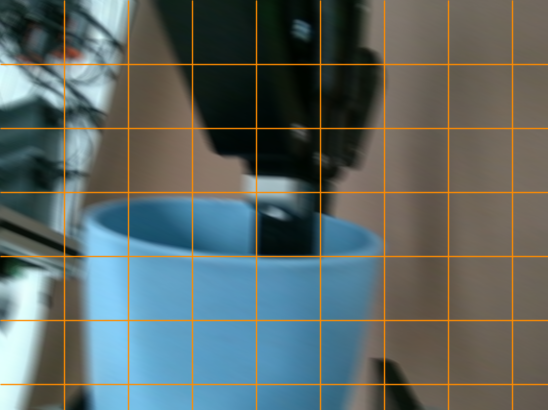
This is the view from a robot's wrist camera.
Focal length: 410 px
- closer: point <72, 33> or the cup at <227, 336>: cup at <227, 336>
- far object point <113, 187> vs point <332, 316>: point <113, 187>
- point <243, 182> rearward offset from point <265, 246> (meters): 0.419
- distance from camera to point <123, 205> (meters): 0.135
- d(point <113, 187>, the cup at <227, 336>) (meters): 0.580
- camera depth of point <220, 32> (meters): 0.125
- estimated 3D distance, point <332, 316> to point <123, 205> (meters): 0.078
